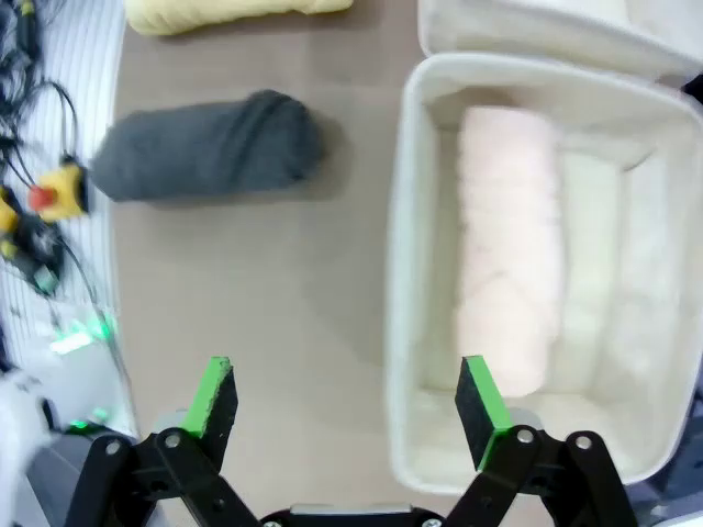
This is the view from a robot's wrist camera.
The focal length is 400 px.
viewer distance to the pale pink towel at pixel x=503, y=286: 264 mm
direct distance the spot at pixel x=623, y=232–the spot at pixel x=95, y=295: 720 mm
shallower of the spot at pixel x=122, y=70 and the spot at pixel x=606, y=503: the spot at pixel x=606, y=503
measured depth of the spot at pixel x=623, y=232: 300 mm
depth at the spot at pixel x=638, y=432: 250 mm
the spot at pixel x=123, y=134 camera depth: 288 mm
